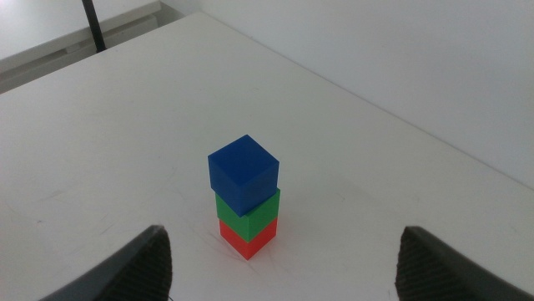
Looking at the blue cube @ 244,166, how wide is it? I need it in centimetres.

Maybe 7.1 cm.

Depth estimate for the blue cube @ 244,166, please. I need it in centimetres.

Estimated at 37.1 cm.

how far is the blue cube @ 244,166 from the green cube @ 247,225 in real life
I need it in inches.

The distance is about 2.7 in.

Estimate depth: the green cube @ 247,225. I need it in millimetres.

I'd estimate 400 mm.

